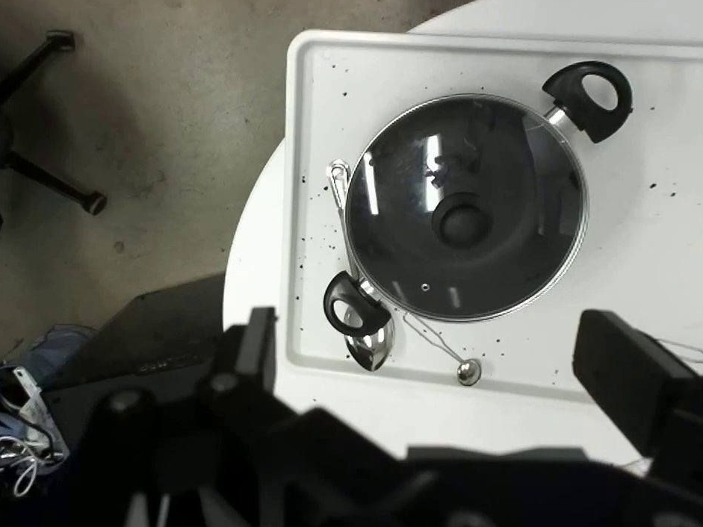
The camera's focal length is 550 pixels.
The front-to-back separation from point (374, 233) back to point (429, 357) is 13.2 cm.
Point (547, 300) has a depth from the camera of 72.6 cm.
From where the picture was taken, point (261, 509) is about 10.1 cm away.
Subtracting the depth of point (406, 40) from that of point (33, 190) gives 101.8 cm.
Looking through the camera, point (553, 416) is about 77.9 cm away.
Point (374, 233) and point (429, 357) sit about 22.8 cm from each other.
